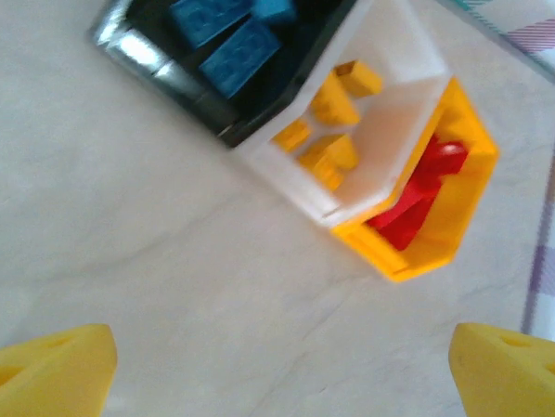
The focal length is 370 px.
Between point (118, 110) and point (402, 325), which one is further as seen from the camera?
point (402, 325)

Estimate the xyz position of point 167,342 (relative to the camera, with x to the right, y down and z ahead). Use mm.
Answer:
(-92, 112, 304)

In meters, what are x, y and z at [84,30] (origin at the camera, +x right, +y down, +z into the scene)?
(-0.133, -0.123, 0.249)

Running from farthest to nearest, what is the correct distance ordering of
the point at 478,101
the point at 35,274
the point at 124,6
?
the point at 478,101 > the point at 35,274 > the point at 124,6

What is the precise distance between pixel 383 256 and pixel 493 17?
1.237 feet

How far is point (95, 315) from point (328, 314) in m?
0.229

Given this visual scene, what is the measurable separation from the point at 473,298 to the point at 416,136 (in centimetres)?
34.6

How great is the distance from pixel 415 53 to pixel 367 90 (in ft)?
0.170

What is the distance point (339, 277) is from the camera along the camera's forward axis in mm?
397

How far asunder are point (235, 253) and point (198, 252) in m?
0.035

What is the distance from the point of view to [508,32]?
1.694ft

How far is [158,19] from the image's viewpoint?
0.263 meters

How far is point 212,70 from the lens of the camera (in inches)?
10.66

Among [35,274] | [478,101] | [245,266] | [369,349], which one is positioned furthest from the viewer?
[478,101]

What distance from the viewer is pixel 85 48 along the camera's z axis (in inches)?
9.86

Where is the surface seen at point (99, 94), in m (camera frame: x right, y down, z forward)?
(-0.127, -0.081, 0.258)

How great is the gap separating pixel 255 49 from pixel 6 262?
0.766 feet

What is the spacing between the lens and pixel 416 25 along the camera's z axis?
1.010 ft

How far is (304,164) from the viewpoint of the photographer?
328 millimetres

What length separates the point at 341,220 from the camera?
0.330 m

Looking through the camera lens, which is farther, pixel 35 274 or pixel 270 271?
pixel 270 271

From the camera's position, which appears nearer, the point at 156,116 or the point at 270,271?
the point at 156,116

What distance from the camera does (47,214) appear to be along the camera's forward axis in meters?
0.250
